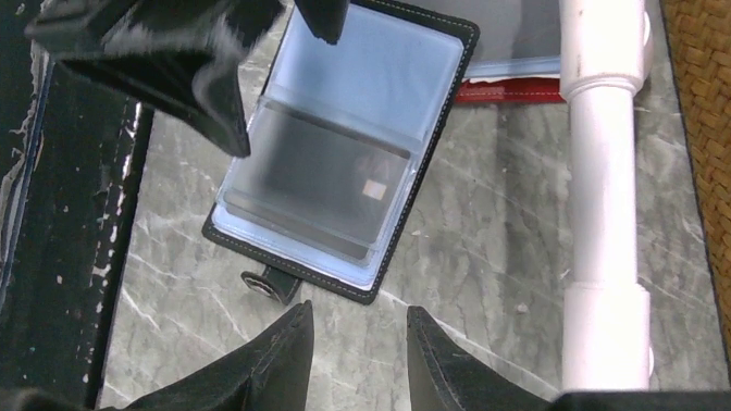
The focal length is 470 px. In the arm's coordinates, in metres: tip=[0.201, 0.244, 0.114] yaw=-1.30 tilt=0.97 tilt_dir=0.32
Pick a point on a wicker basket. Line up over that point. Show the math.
Wicker basket: at (723, 32)
Where the gripper would land: (381, 311)
Error right in the picture: about 0.156 m
Error up in the picture: about 0.124 m
Picture right, in the arm's axes = (cos(yaw), sin(yaw)) = (cos(-1.30), sin(-1.30)) = (0.267, -0.964)
Picture up, in the arm's axes = (-sin(yaw), cos(yaw)) = (0.964, 0.267)
Move = error right * picture right + error up * picture up = 0.156 * (0.267, -0.964) + 0.124 * (0.964, 0.267) = (0.161, -0.117) m
Target = tip + move = (0.201, 0.244) + (0.161, -0.117) = (0.362, 0.127) m
Distance to move = sqrt(0.161^2 + (-0.117)^2) = 0.199 m
Lined up already (within 0.02 m)? 0.199 >= 0.02, so no
